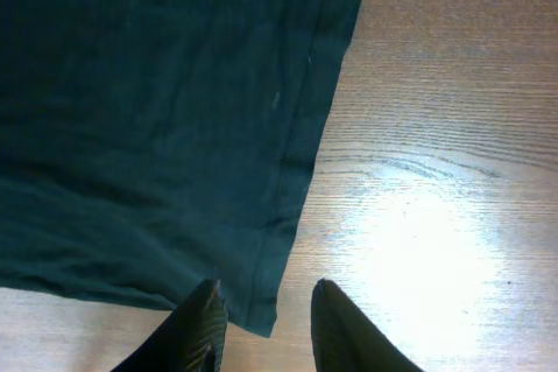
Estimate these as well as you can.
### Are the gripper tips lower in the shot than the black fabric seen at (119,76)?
yes

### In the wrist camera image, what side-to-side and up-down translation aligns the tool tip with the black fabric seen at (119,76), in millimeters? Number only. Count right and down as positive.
-103, -16

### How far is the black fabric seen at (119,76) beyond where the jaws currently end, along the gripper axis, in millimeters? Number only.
189

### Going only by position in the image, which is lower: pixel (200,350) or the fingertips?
pixel (200,350)

